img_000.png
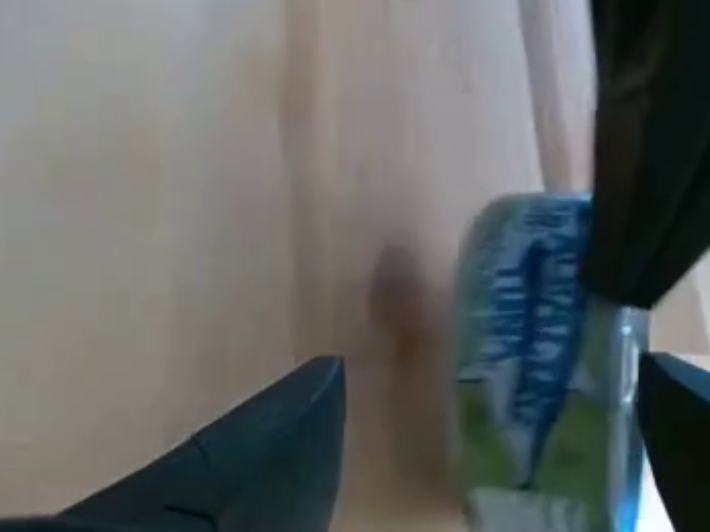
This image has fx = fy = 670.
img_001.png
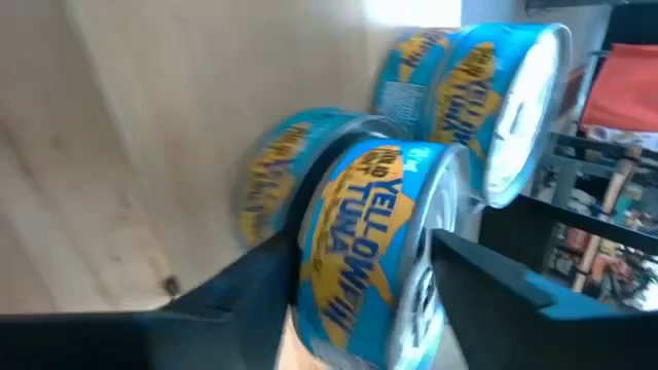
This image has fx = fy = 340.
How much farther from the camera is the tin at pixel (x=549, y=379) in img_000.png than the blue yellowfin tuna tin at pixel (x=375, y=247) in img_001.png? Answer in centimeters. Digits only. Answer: 3.5
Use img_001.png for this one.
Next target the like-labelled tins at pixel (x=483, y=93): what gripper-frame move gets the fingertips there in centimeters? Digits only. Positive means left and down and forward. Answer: [-5.1, -4.3, +4.8]
